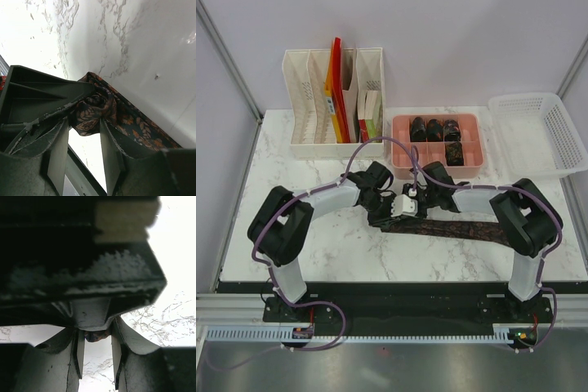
Approach-axis distance from fingertips to the small roll seen at (97, 107), please. Answer: 0.3 in
Is the small roll seen at (97, 107) to the gripper's left or to its right? Answer: right
